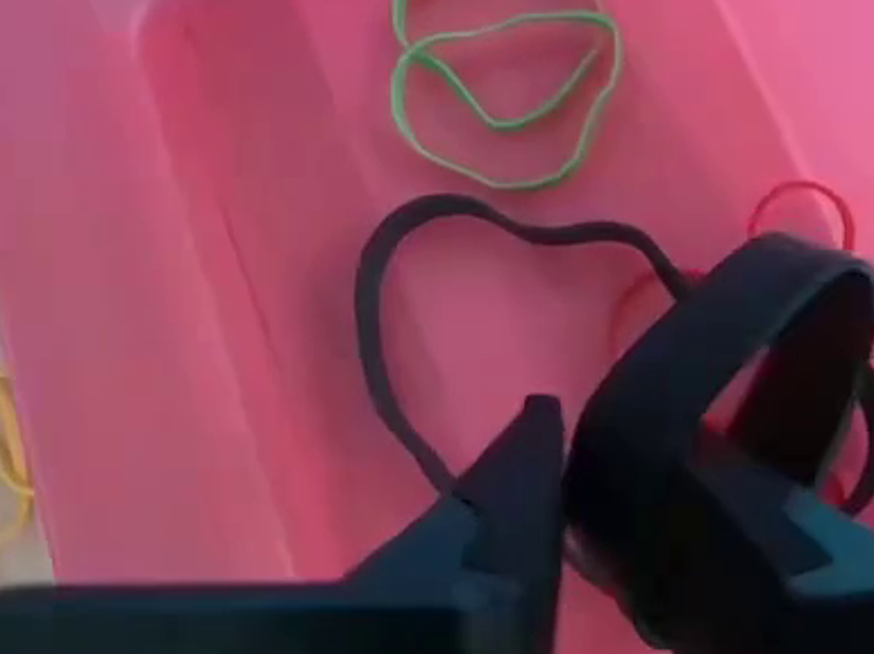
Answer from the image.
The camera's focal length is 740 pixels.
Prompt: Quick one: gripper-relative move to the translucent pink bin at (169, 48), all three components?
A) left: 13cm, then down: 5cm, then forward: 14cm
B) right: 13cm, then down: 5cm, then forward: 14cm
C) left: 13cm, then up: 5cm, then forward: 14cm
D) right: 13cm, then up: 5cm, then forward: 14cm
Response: C)

